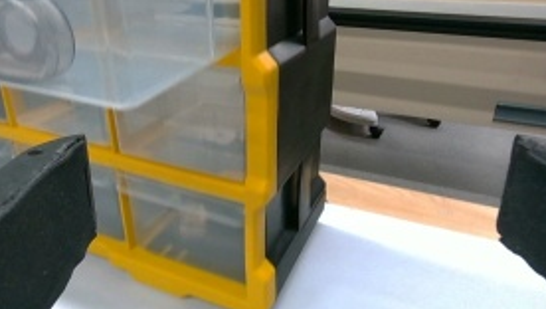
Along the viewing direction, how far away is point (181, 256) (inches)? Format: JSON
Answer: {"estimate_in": 14.2}
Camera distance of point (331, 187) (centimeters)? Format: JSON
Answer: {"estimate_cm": 55.5}
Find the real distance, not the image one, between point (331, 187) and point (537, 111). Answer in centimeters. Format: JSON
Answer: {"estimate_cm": 105.8}
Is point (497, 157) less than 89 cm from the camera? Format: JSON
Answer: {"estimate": false}
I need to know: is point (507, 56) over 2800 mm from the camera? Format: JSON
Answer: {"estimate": false}
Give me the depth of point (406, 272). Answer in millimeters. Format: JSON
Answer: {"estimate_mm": 392}
